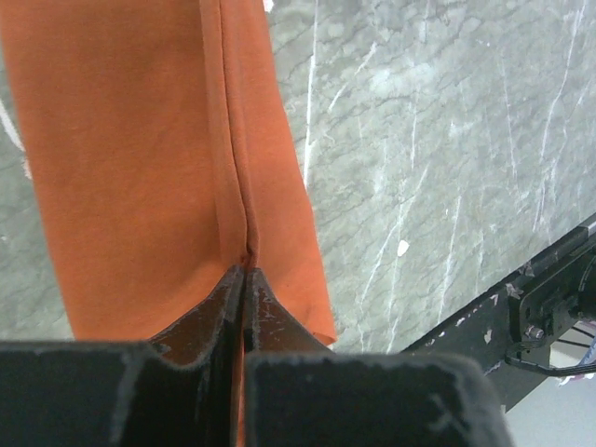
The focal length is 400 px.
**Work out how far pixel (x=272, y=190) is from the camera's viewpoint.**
183 mm.

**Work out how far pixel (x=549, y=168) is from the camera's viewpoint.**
333 mm.

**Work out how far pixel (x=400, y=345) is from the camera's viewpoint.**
278 mm.

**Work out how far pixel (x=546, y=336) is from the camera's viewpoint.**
361 mm.

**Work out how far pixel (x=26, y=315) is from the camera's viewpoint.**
151 mm.

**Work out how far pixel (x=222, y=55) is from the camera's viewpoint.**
158 mm.

